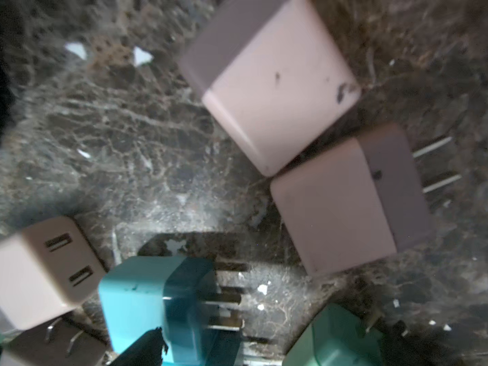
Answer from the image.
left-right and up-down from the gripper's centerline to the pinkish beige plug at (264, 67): Left by 0.00 m and up by 0.09 m.
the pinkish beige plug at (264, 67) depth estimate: 0.07 m.
